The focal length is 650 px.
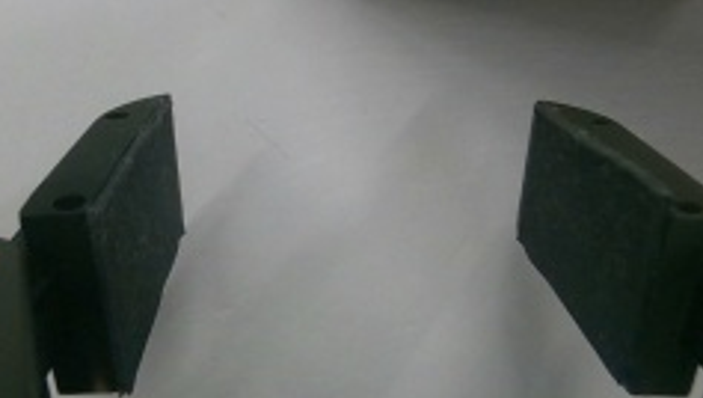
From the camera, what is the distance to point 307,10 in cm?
14.2

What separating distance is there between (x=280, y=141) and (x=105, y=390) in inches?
2.52

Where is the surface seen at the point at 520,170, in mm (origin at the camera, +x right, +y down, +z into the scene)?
(33, -6, 131)

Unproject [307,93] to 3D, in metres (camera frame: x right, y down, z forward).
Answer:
(-0.009, -0.022, 0.133)

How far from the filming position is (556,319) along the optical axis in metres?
0.119

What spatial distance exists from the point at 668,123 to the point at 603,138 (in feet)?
0.206

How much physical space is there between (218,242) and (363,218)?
0.028 m

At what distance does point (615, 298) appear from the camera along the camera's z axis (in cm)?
8.2

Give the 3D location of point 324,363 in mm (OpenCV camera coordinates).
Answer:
(-5, 28, 111)

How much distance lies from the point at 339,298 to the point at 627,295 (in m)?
0.051

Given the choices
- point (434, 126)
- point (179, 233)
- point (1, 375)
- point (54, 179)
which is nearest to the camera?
point (1, 375)

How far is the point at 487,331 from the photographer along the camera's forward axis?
0.117m

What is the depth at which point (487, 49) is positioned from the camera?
143 millimetres

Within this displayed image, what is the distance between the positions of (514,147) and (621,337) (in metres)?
0.059

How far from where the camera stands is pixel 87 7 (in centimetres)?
13.7

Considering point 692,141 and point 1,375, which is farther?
point 692,141

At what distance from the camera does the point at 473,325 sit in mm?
117

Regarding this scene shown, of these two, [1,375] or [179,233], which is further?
[179,233]

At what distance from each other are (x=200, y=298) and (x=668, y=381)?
0.239ft

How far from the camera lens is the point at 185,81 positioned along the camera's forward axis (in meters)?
0.132

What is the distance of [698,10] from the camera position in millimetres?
154

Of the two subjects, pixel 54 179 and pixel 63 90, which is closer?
pixel 54 179

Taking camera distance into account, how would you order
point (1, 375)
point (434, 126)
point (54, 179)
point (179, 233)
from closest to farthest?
1. point (1, 375)
2. point (54, 179)
3. point (179, 233)
4. point (434, 126)
